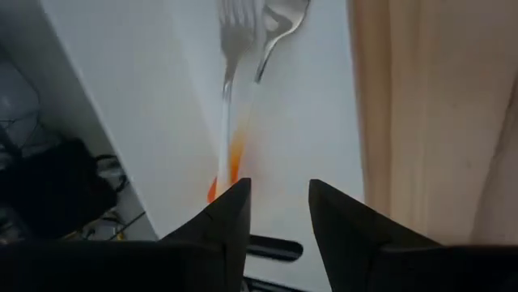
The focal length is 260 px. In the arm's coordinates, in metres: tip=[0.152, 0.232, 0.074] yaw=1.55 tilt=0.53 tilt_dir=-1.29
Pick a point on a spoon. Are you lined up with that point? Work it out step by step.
Spoon: pixel (285, 24)
Going straight down, the gripper lands at: (338, 122)
Gap right in the image ≈ -0.040 m
Gap up in the image ≈ 0.059 m
Image right, in the arm's axes = (cos(yaw), sin(yaw)) = (cos(1.55), sin(1.55)) = (0.021, 1.000)
Image up, in the arm's axes = (-sin(yaw), cos(yaw)) = (-1.000, 0.021)
Move = gap right × image right + gap up × image up = -0.040 × (0.021, 1.000) + 0.059 × (-1.000, 0.021) = (-0.060, -0.039) m
Target = tip + move = (0.152, 0.232) + (-0.060, -0.039) = (0.092, 0.193) m
Length of the move = √((-0.060)² + (-0.039)²) = 0.072 m
Lined up (within 0.02 m)? 0.072 ≥ 0.02, so no
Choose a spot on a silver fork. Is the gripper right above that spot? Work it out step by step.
Silver fork: pixel (241, 21)
Going straight down, the gripper lands at: (338, 122)
Gap right in the image ≈ -0.070 m
Gap up in the image ≈ 0.061 m
Image right, in the arm's axes = (cos(yaw), sin(yaw)) = (cos(1.55), sin(1.55)) = (0.021, 1.000)
Image up, in the arm's axes = (-sin(yaw), cos(yaw)) = (-1.000, 0.021)
Move = gap right × image right + gap up × image up = -0.070 × (0.021, 1.000) + 0.061 × (-1.000, 0.021) = (-0.062, -0.069) m
Target = tip + move = (0.152, 0.232) + (-0.062, -0.069) = (0.090, 0.163) m
Length of the move = √((-0.062)² + (-0.069)²) = 0.093 m
Lined up (within 0.02 m)? 0.093 ≥ 0.02, so no
